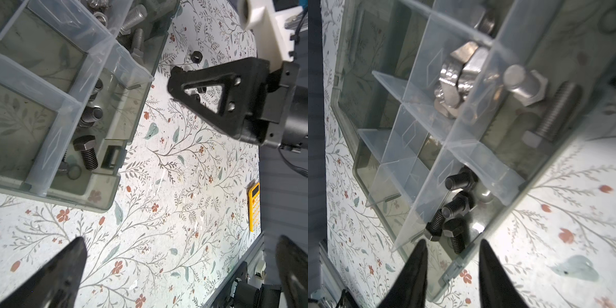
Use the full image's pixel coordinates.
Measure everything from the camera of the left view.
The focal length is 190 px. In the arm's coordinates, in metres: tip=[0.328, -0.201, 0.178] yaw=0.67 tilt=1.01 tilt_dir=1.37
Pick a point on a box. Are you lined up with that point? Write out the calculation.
Box: pixel (5, 127)
Spot straight below the gripper: (73, 210)
Gap right in the picture ≈ -0.043 m
Gap up in the picture ≈ 0.068 m
Picture right, in the arm's axes = (cos(yaw), sin(yaw)) = (cos(0.67), sin(0.67)) = (0.784, 0.621)
Picture up, in the arm's axes = (-sin(yaw), cos(yaw)) = (-0.621, 0.784)
Move = gap right × picture right + gap up × picture up = -0.043 × (0.784, 0.621) + 0.068 × (-0.621, 0.784) = (-0.076, 0.027) m
Target = tip + move = (0.328, -0.201) + (-0.076, 0.027) = (0.252, -0.174) m
Length of the move = √((-0.076)² + 0.027²) = 0.081 m
Lined up (within 0.02 m)? 0.081 ≥ 0.02, so no
